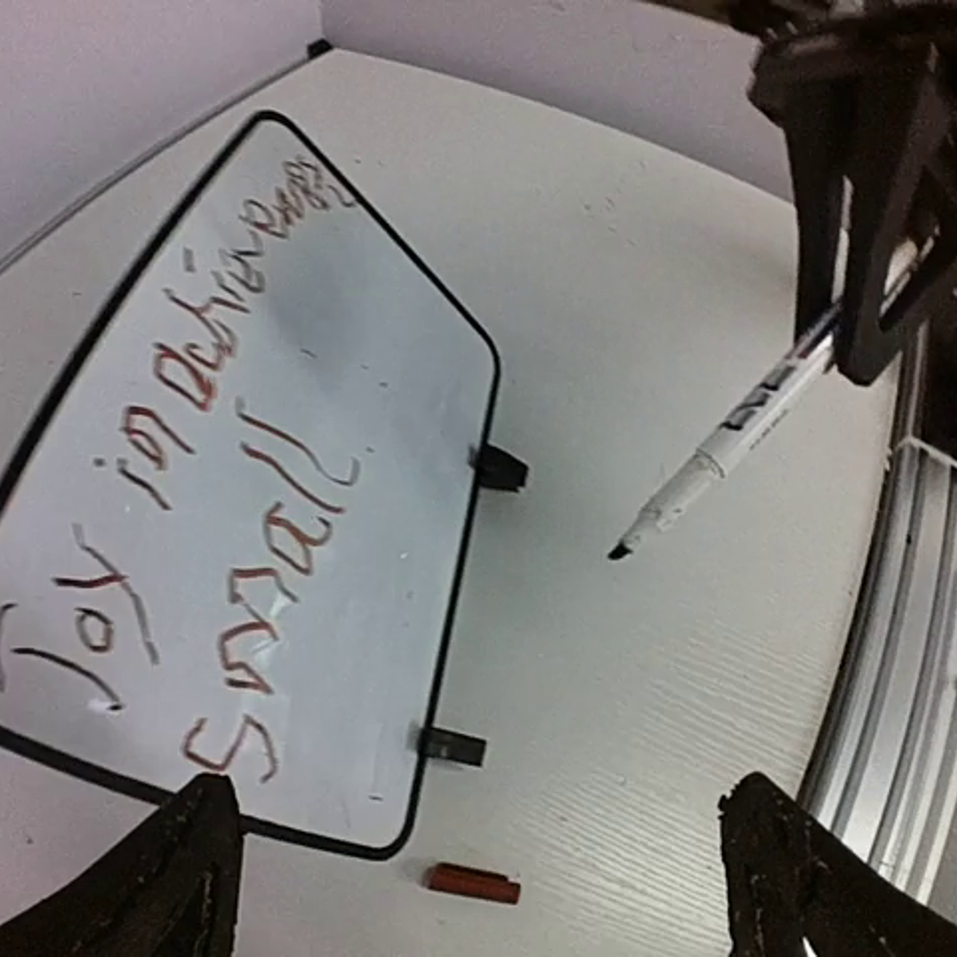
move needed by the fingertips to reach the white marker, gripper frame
3 inches to the right; 2 inches up; 4 inches forward
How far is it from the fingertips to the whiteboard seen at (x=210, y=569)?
approx. 6 inches
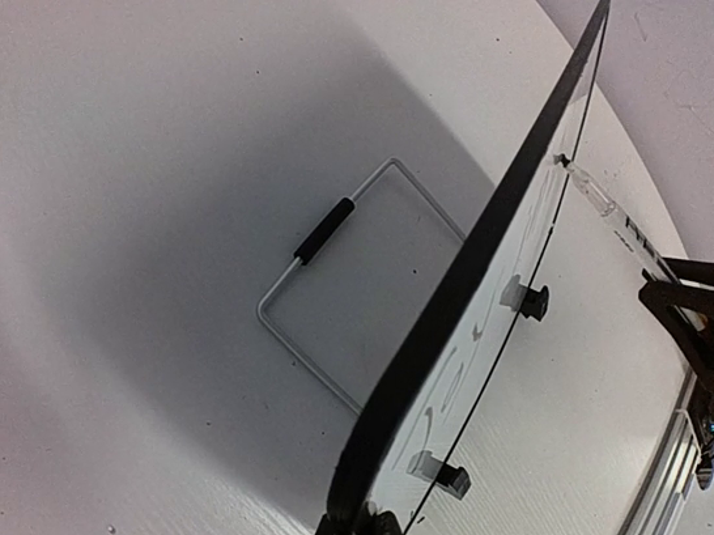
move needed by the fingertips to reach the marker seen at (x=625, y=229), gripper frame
5 inches to the right; 2 inches up; 4 inches forward
